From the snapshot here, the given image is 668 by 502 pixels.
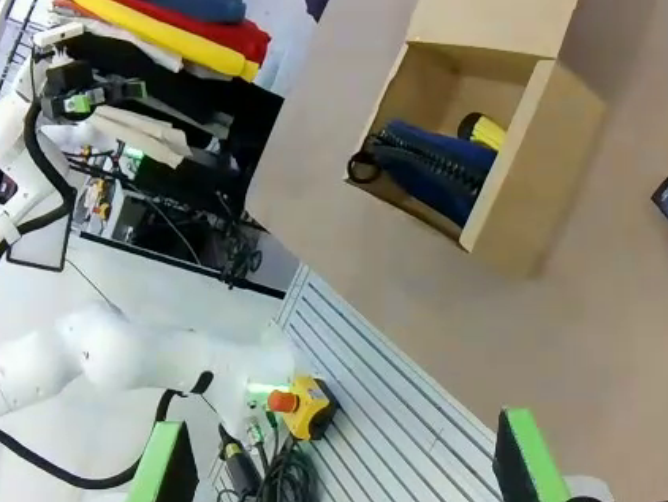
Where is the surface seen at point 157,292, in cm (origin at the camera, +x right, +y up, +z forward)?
(-38.8, -9.0, 122.1)

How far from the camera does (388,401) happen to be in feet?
2.642

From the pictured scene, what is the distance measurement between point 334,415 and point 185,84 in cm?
143.0

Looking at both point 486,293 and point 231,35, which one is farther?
point 231,35

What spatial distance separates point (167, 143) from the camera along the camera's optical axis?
1985 millimetres

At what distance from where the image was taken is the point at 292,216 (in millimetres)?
930

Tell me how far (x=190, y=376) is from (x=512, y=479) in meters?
0.861

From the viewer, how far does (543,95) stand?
0.441 metres

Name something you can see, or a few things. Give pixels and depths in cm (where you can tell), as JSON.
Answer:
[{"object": "box", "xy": [532, 187], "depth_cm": 47.0}, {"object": "pouch", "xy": [429, 165], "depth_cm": 52.7}, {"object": "utility knife", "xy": [482, 129]}]

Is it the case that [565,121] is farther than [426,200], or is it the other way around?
[426,200]

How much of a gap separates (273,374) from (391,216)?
0.427 meters

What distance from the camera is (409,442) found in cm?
75.0

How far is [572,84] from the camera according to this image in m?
0.450

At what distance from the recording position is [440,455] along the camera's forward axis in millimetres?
699

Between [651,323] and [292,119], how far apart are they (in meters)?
0.772

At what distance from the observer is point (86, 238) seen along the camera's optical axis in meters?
1.151

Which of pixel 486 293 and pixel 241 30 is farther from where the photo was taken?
pixel 241 30

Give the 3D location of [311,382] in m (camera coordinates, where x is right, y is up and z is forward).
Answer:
(-0.038, -0.216, 0.929)
